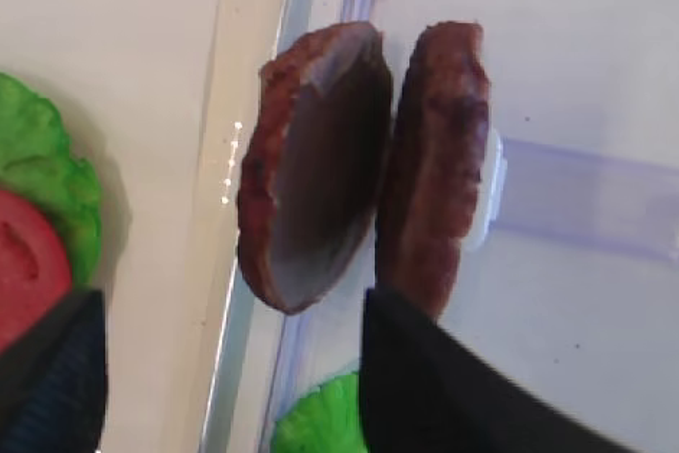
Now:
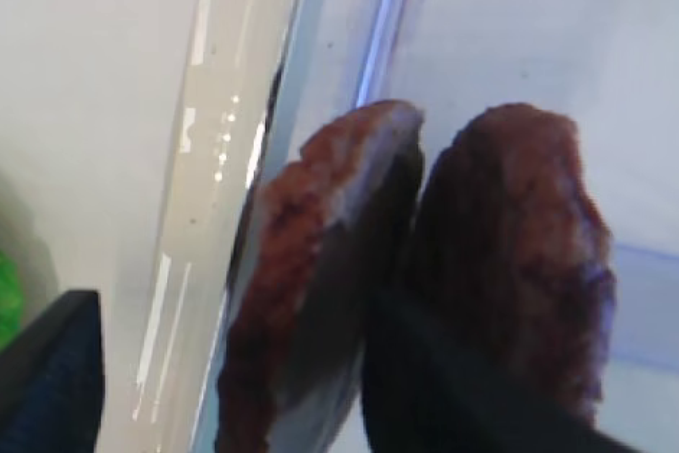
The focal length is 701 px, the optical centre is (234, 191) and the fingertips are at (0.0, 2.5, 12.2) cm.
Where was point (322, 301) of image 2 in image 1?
[303, 142]
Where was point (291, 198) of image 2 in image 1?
[279, 68]
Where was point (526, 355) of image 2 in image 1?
[432, 157]
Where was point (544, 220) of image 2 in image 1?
[444, 74]
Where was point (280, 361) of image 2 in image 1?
[273, 170]
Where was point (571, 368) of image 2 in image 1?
[459, 160]
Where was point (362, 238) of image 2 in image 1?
[335, 111]
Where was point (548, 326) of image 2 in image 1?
[444, 135]
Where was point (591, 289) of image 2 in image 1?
[470, 110]
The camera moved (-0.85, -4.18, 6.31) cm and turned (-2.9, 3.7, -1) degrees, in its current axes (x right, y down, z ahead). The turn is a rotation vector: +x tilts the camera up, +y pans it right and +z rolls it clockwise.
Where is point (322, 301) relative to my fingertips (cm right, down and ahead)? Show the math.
Same point in image 1: (303, 142)
Lens distortion: small
Corrected for the turn = (303, 142) rotated by (2.9, -3.7, 1) degrees = (259, 107)
Parallax in y = 107 - 301 = -194 px
Pixels from centre = 107 - 191 = -84 px
Depth = (focal length * move down - pixels from centre * move ahead) / parallax = (701 * (-4.18) - (-84) * 6.31) / (-194) = (-2930.18 - (-530.04)) / (-194) = -2400.14 / (-194) = 12.4 cm
Right of the camera = (x - centre x) * depth / focal length = (322 - 234) * 12.4 / 701 = 1.6 cm
Down from the camera = (y - centre y) * depth / focal length = (301 - 191) * 12.4 / 701 = 1.9 cm
From the fingertips = (right, down, depth) - fingertips = (1.6, 1.9, 12.4) - (0.0, 2.5, 12.2) = (1.6, -0.6, 0.2) cm
Between the fingers? yes
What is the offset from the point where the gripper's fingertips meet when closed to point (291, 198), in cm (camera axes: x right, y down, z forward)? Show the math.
Same point in image 1: (279, 68)
Lens distortion: small
Corrected for the turn = (279, 68) rotated by (2.9, -3.7, 1) degrees = (236, 32)
Parallax in y = 32 - 198 = -166 px
Pixels from centre = 32 - 191 = -159 px
Depth = (focal length * move down - pixels from centre * move ahead) / parallax = (701 * (-4.18) - (-159) * 6.31) / (-166) = (-2930.18 - (-1003.29)) / (-166) = -1926.89 / (-166) = 11.6 cm
Right of the camera = (x - centre x) * depth / focal length = (291 - 234) * 11.6 / 701 = 0.9 cm
Down from the camera = (y - centre y) * depth / focal length = (198 - 191) * 11.6 / 701 = 0.1 cm
From the fingertips = (right, down, depth) - fingertips = (0.9, 0.1, 11.6) - (0.0, 2.5, 12.2) = (0.9, -2.4, -0.6) cm
Between the fingers? no
